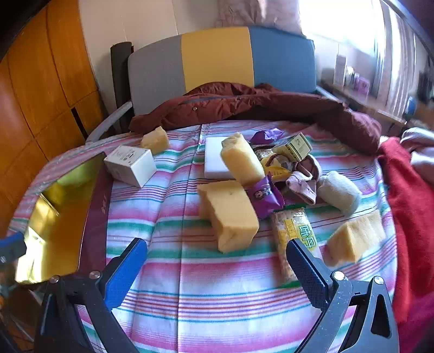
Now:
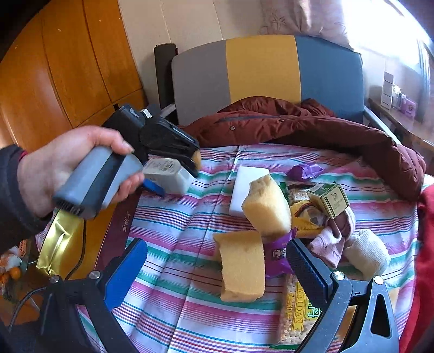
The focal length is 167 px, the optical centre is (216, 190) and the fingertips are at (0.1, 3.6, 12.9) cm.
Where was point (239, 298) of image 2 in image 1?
[236, 241]
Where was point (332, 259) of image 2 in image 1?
[309, 195]
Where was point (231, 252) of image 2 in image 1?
[218, 197]
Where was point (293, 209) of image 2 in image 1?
[263, 162]
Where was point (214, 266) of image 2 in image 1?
[202, 223]
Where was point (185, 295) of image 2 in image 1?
[180, 257]
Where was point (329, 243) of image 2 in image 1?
[303, 180]
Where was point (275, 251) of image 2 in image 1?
[257, 193]
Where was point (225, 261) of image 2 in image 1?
[215, 204]
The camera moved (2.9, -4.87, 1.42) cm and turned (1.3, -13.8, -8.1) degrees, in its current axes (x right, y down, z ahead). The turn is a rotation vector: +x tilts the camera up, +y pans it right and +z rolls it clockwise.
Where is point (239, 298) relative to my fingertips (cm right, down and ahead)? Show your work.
In image 1: (236, 241)
Lens distortion: too large to triangulate
Estimated depth ≈ 13.7 cm
Right of the camera ≈ 2.2 cm
Down from the camera ≈ 10.5 cm
From the fingertips = (right, down, depth) - fingertips = (2.2, 10.5, 13.7) - (0.1, 3.6, 12.9) = (2.1, 6.9, 0.8) cm
Would closing now pinch that exact spot? no
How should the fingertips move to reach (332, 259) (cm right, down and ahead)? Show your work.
In image 1: (309, 195)
Lens distortion: too large to triangulate
Estimated depth ≈ 14.6 cm
Right of the camera ≈ 13.4 cm
Down from the camera ≈ 8.0 cm
From the fingertips = (right, down, depth) - fingertips = (13.4, 8.0, 14.6) - (0.1, 3.6, 12.9) = (13.3, 4.4, 1.7) cm
Would closing now pinch that exact spot? no
